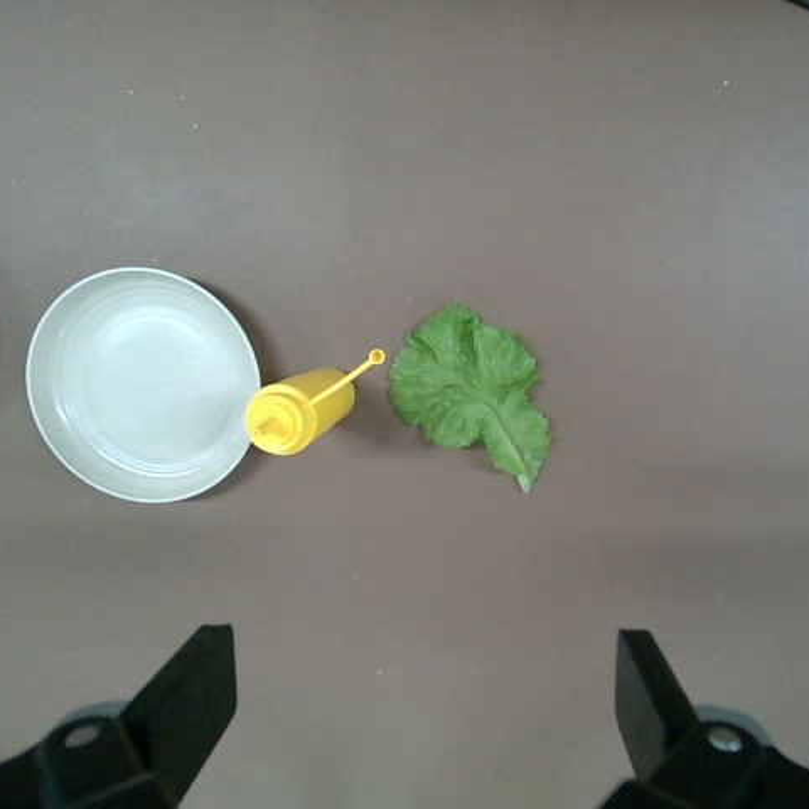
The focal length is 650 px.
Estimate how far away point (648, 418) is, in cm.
56.5
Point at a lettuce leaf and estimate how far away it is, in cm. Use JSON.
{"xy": [464, 375], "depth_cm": 54.9}
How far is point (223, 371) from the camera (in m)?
0.555
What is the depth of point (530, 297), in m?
0.550
